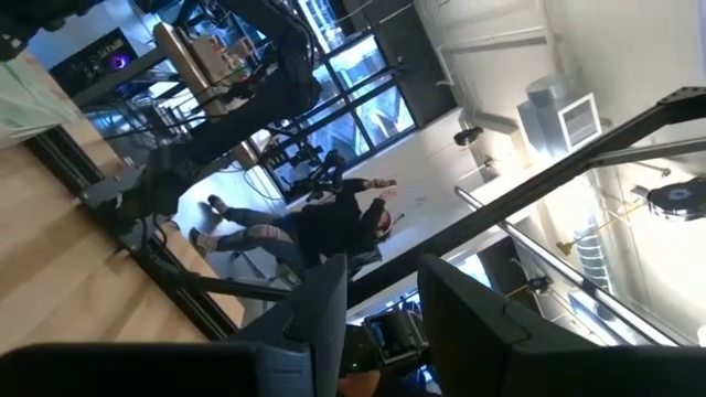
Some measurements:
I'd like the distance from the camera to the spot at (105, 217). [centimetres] 57.9 cm
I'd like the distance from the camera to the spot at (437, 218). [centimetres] 478.3 cm
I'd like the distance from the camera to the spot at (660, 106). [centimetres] 65.2 cm
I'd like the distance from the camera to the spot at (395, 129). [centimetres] 474.1 cm
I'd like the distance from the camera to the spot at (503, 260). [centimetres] 512.2 cm
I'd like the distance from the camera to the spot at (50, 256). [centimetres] 47.1 cm
